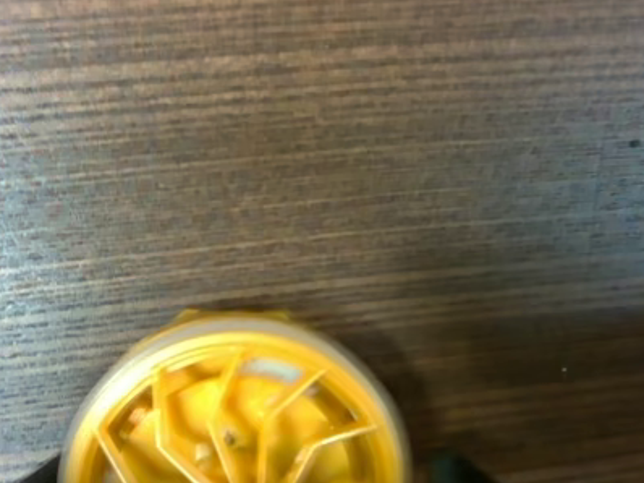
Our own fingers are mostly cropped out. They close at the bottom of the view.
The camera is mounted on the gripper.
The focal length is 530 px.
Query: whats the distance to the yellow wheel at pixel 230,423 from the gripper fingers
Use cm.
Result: My estimate: 2 cm.
